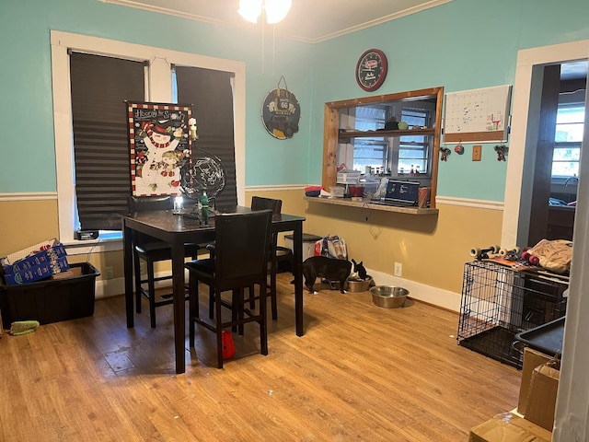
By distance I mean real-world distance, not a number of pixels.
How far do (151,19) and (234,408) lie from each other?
10.9 ft

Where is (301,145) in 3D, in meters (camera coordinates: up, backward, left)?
(0.86, -5.07, -0.08)

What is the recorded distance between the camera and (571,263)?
620mm

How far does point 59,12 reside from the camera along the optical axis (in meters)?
3.51

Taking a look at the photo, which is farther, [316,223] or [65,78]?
[316,223]

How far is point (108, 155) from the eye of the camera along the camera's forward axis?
153 inches

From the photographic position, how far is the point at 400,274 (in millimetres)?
4254

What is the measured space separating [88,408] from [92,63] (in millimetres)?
2778

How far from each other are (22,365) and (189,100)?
8.59 feet

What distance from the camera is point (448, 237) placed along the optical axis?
12.5 feet

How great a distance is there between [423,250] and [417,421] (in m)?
2.02

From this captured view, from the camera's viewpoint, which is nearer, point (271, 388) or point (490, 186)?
point (271, 388)

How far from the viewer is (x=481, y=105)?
3457mm

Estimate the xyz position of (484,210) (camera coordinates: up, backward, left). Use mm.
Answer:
(83, -3518, -1490)

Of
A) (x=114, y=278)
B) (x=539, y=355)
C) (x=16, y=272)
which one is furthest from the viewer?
(x=114, y=278)

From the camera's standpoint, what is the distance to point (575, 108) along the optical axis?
6.07m

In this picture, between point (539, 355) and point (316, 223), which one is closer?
point (539, 355)

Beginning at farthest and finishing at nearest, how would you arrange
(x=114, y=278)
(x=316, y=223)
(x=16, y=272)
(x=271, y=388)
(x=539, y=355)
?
1. (x=316, y=223)
2. (x=114, y=278)
3. (x=16, y=272)
4. (x=271, y=388)
5. (x=539, y=355)

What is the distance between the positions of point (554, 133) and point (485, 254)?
1462mm

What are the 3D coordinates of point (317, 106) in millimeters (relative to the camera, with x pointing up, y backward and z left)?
(1274, -4988, -261)

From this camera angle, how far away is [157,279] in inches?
137

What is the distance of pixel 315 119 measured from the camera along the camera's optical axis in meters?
5.04

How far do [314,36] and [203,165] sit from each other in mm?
1971
